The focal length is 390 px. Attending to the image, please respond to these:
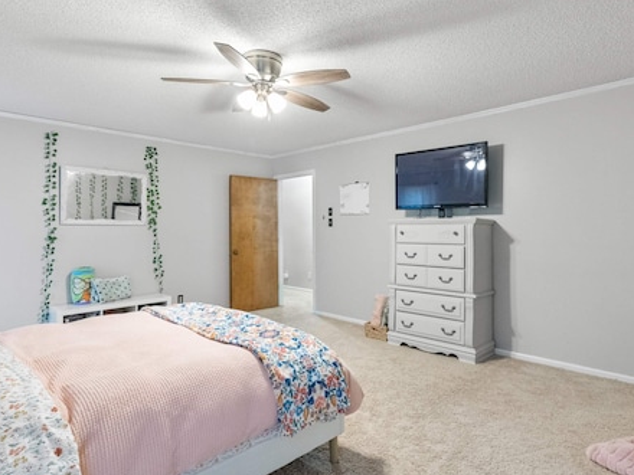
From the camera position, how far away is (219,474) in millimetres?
1729

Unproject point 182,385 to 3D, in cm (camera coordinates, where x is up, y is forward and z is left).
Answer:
(-59, 165, 54)

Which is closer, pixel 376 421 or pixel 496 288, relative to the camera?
pixel 376 421

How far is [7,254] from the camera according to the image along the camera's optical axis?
3977 millimetres

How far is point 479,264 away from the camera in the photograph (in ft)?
12.0

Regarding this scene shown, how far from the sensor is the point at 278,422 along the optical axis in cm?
189

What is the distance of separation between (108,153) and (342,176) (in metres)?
2.81

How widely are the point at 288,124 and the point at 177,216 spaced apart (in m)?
1.99

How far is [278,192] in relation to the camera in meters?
6.17

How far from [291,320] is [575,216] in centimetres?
347

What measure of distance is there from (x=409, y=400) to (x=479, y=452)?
0.70 meters

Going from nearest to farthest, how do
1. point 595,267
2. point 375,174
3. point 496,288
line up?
point 595,267 < point 496,288 < point 375,174

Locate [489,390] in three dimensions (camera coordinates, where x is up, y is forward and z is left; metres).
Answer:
(-1.16, 3.04, -1.32)

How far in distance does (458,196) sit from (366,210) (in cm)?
129

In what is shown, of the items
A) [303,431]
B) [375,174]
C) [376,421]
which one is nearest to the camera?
[303,431]

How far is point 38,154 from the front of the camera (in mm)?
4108

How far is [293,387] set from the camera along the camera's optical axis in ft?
6.30

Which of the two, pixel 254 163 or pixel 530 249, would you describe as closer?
pixel 530 249

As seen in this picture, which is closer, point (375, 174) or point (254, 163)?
point (375, 174)

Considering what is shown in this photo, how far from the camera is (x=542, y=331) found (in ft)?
11.7

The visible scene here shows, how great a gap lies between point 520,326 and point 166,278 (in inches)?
160

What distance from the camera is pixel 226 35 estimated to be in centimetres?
224

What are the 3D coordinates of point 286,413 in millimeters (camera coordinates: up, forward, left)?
(-809, 1877, 139)
